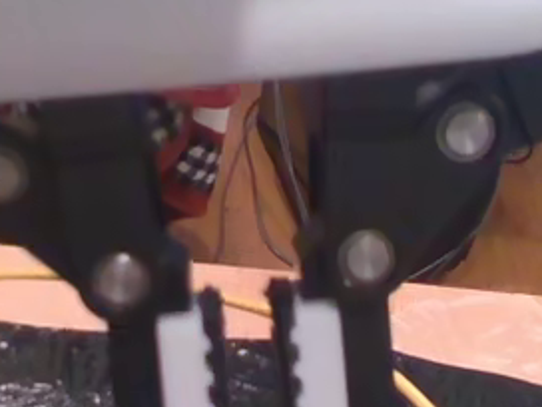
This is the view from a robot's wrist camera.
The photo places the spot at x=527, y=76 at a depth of 152 millimetres.
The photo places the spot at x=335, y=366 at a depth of 165 millimetres.
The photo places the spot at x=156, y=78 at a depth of 123 millimetres.
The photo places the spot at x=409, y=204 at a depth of 159 millimetres.
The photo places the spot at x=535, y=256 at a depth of 2117 millimetres.
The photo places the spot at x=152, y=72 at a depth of 122 millimetres.
